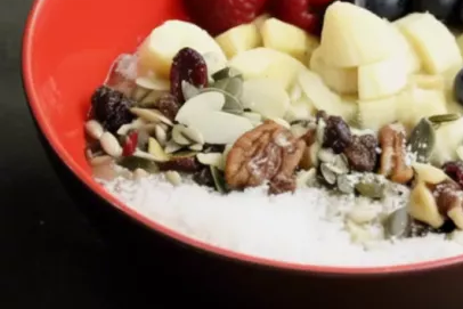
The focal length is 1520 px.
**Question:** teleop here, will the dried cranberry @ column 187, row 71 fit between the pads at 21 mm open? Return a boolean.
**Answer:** true

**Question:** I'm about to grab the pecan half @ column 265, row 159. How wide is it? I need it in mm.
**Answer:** ~17 mm

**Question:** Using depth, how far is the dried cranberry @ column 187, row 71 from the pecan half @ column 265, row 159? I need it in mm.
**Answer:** ~36 mm

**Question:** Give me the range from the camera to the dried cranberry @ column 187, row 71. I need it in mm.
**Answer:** ~394 mm

